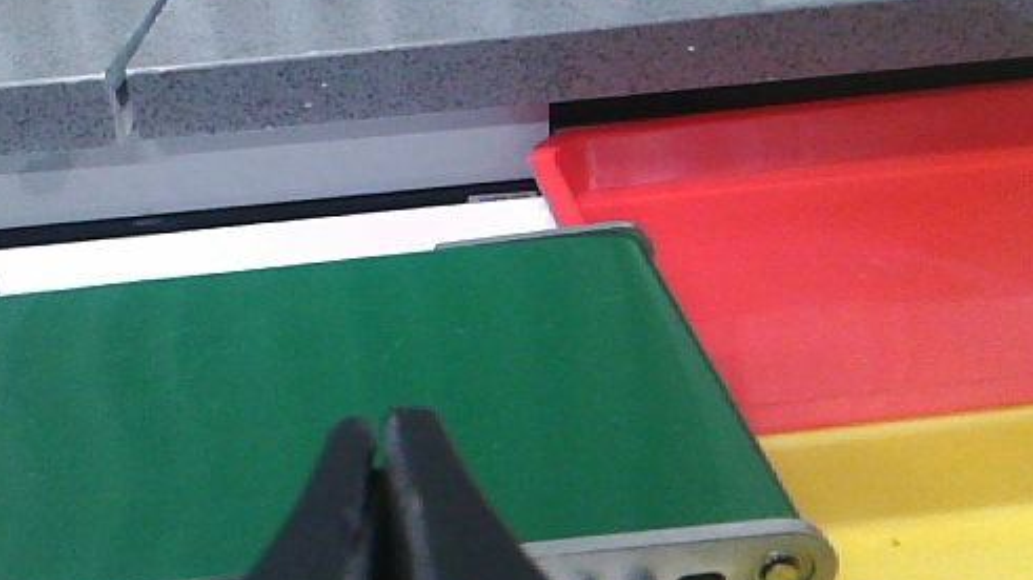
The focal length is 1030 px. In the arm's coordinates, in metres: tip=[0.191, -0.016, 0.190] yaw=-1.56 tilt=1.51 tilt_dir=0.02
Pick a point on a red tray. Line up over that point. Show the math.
Red tray: pixel (853, 249)
Going straight down, the gripper lands: below the image
Offset right in the image ≈ 0.205 m
Offset up in the image ≈ 0.346 m
Image right, in the arm's axes = (cos(yaw), sin(yaw)) = (cos(-1.56), sin(-1.56)) = (0.011, -1.000)
Image up, in the arm's axes = (-sin(yaw), cos(yaw)) = (1.000, 0.011)
Move = offset right · image right + offset up · image up = 0.205 · (0.011, -1.000) + 0.346 · (1.000, 0.011) = (0.348, -0.201) m
Goal = tip + move = (0.191, -0.016) + (0.348, -0.201) = (0.539, -0.217) m
Distance to move = √(0.348² + (-0.201)²) = 0.402 m
Lined up to begin with (within 0.02 m)? 0.402 ≥ 0.02, so no
